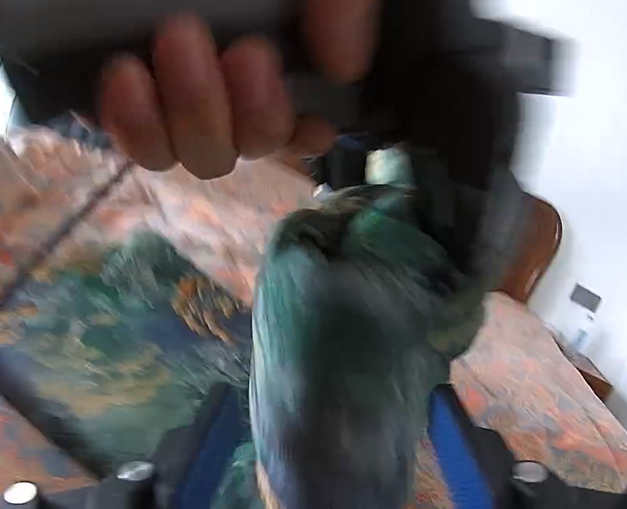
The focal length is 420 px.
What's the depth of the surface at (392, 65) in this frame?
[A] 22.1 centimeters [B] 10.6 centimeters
B
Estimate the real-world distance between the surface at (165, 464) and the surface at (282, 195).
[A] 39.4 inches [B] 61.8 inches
B
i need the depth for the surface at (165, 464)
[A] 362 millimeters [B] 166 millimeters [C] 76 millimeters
C
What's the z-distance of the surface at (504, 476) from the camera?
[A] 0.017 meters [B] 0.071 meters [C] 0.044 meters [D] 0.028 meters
B
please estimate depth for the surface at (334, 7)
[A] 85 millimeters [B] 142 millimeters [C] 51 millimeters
A
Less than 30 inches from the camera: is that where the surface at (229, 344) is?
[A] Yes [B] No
A
